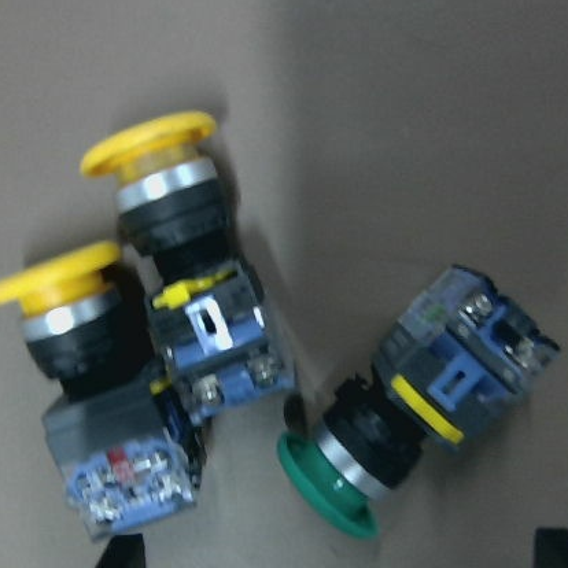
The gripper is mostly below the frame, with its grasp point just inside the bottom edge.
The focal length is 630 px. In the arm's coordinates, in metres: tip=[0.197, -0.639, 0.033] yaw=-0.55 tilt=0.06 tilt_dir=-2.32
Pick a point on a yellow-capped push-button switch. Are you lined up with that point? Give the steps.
Yellow-capped push-button switch: at (69, 277)
Spot straight below the gripper: (327, 490)
Error right in the image ~ -0.072 m
Error up in the image ~ 0.066 m
Image right, in the arm's axes = (cos(yaw), sin(yaw)) = (cos(-0.55), sin(-0.55)) = (0.853, -0.523)
Image up, in the arm's axes = (-sin(yaw), cos(yaw)) = (0.523, 0.853)
Move = error right * image right + error up * image up = -0.072 * (0.853, -0.523) + 0.066 * (0.523, 0.853) = (-0.027, 0.094) m
Goal = tip + move = (0.197, -0.639) + (-0.027, 0.094) = (0.170, -0.545) m
Length of the move = sqrt((-0.027)**2 + 0.094**2) = 0.098 m
Lined up (within 0.02 m)? 0.098 >= 0.02, so no
